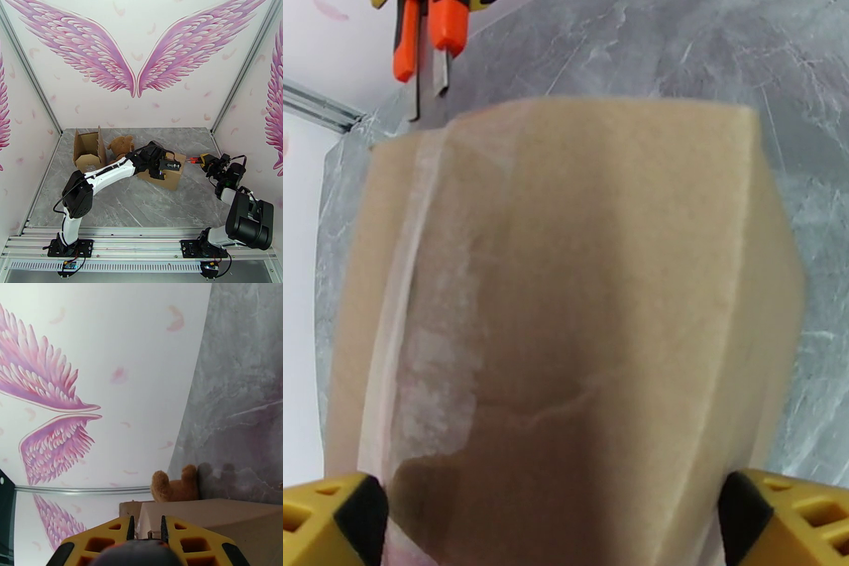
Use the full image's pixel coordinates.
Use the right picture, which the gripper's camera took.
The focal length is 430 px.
<question>How do I reposition the tool tip sideways and up or down so it's aimed at the knife at [447, 26], in m?</question>
<answer>left 0.036 meters, up 0.106 meters</answer>
<question>Say whether the express box at [566, 307] is less than 0.02 meters from the pincer tips.</question>
<answer>no</answer>
<question>The knife at [447, 26]: still ahead of the fingertips after they advance 0.033 meters in the direction they face?</question>
<answer>yes</answer>
